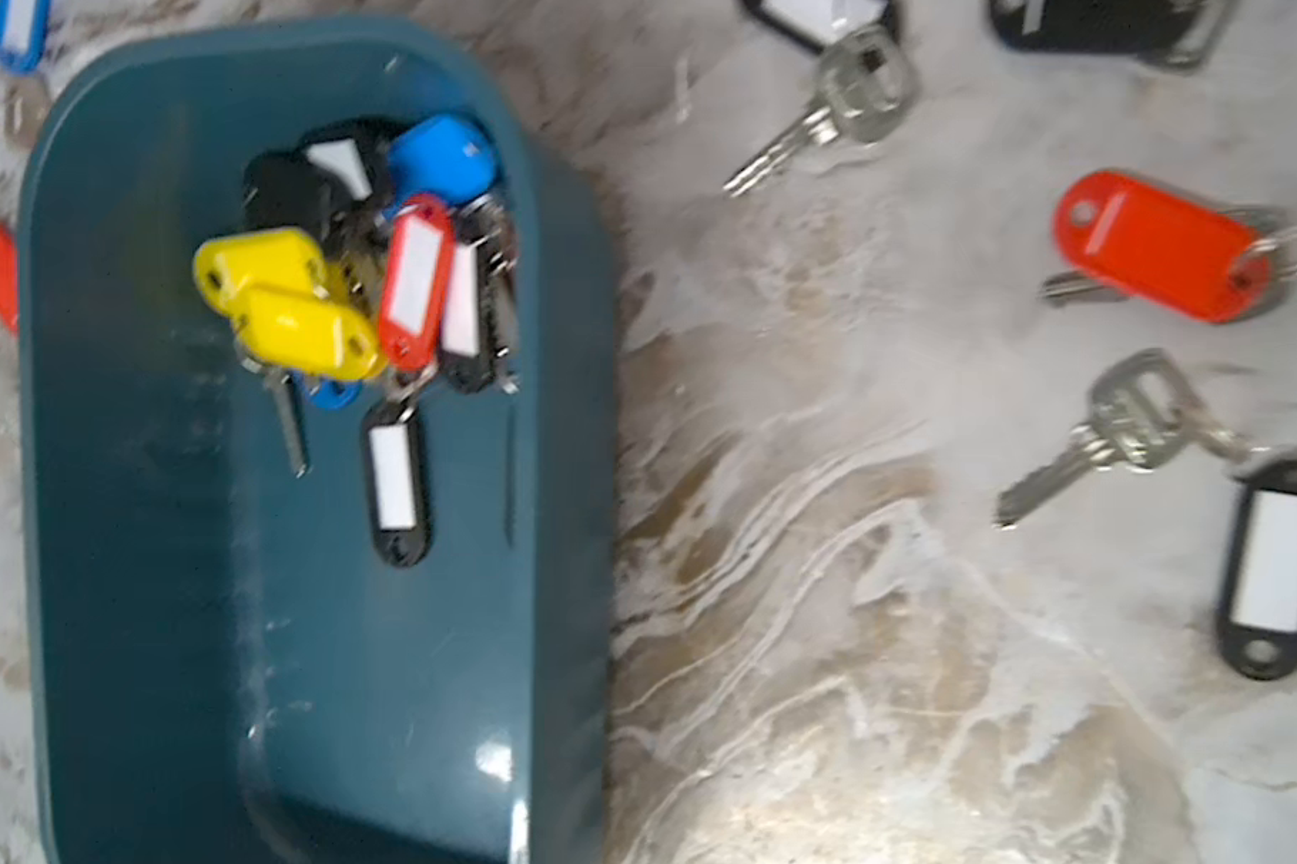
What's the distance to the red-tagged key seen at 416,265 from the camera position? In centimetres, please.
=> The depth is 27.9 cm.
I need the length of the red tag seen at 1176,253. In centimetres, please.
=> It's about 5.1 cm long.
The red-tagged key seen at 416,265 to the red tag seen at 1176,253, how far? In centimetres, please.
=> Close to 20.4 cm.
